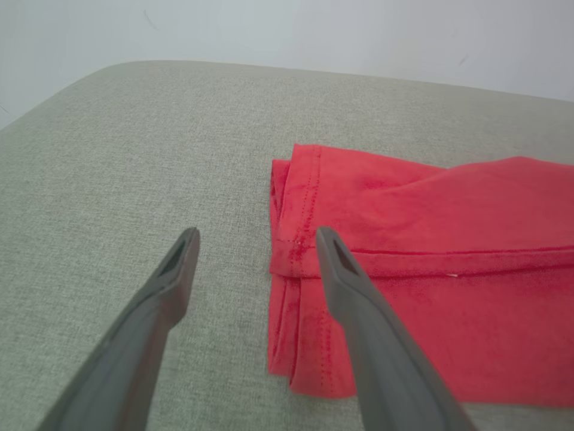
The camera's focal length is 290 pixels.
Prompt: For point 28,375 and point 149,225, which is farther from the camera?
Response: Point 149,225.

Prompt: So how far is point 28,375 from point 149,225 in cm?
Response: 9.4 centimetres.

Prompt: Given 20 centimetres, is point 177,402 nearer the camera than that? Write 1 for yes and 0 for no.
Response: 1

Prompt: What distance separates point 533,54 from the camera in cm?
Response: 54.6 centimetres.

